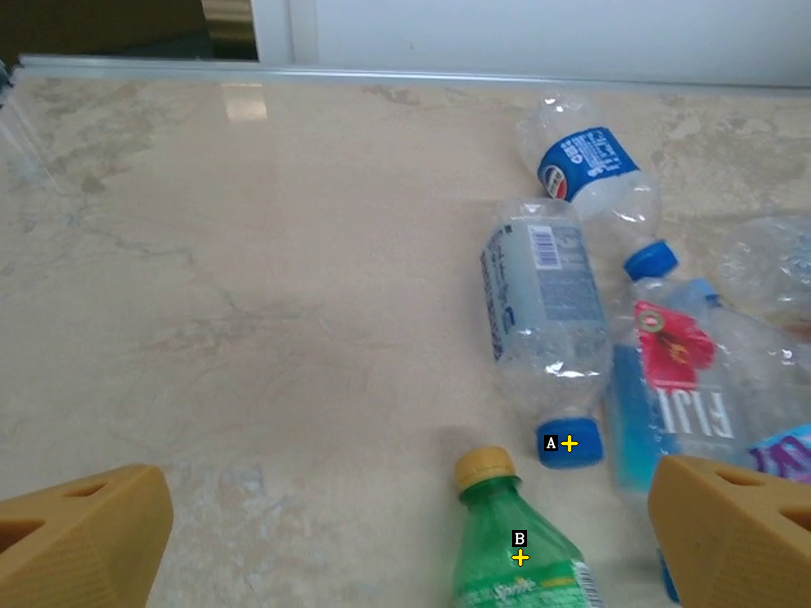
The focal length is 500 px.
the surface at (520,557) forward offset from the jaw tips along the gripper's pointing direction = 0.067 m.
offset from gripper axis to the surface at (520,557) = 0.048 m right, 0.113 m down.
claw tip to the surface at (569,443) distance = 0.176 m.
